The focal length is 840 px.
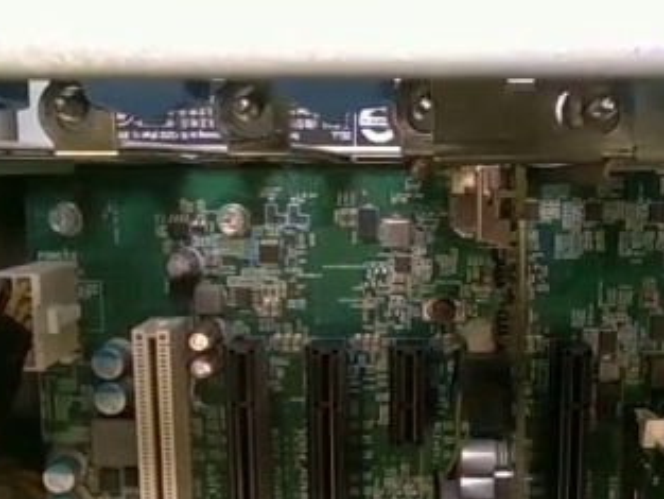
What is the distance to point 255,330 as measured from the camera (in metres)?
0.213

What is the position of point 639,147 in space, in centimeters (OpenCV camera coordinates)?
(3.6, -1.2, 9.5)

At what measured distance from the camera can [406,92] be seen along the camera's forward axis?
9.5cm

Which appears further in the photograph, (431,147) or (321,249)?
(321,249)

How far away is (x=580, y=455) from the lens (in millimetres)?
205

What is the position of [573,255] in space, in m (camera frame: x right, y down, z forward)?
(0.060, 0.002, 0.204)

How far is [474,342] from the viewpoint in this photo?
0.199 metres

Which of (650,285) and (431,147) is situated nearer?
(431,147)

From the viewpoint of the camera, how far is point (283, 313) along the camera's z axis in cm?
21.2

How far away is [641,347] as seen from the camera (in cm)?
20.5

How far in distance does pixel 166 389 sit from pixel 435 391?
0.066m

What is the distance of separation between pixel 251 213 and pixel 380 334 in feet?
0.145

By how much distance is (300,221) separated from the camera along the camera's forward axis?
21.0cm

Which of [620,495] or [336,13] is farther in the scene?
[620,495]

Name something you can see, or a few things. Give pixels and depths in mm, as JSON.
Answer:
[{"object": "motherboard", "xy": [374, 260], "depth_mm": 209}]

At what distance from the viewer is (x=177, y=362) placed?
205 millimetres
